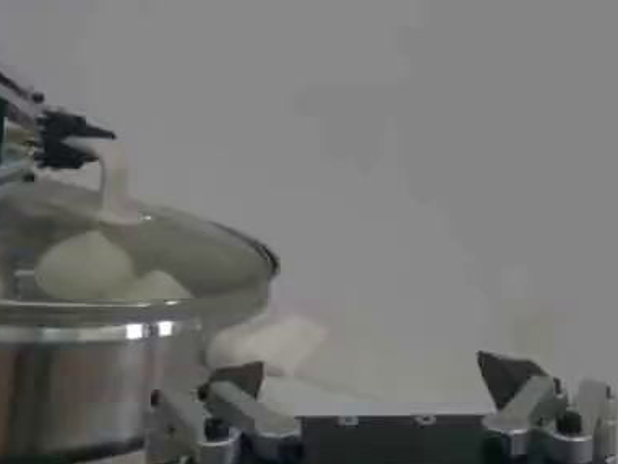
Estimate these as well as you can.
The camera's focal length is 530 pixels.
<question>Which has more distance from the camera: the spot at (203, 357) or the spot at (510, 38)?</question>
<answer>the spot at (510, 38)</answer>
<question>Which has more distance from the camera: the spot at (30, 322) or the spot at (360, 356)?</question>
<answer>the spot at (360, 356)</answer>
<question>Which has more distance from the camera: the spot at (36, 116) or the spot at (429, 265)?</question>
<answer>the spot at (429, 265)</answer>
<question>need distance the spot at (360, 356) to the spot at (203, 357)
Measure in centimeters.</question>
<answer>42.0 cm</answer>
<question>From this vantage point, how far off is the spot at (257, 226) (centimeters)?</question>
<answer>69.1 cm</answer>
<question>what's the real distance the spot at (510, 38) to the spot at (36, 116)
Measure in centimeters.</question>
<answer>47.2 cm</answer>
